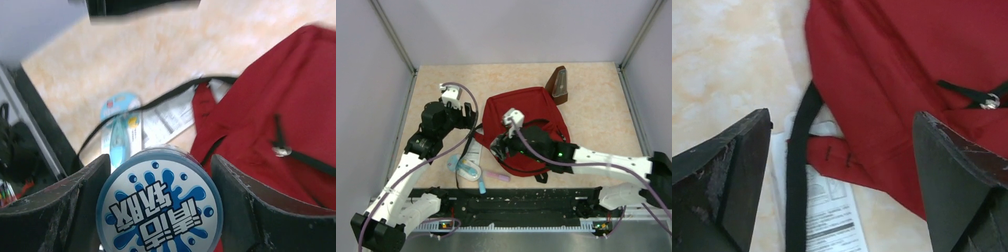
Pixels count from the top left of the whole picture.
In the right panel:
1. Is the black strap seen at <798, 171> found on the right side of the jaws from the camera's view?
No
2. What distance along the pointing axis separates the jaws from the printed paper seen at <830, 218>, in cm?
3.0 centimeters
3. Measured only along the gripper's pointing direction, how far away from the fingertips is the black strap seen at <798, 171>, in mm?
62 millimeters
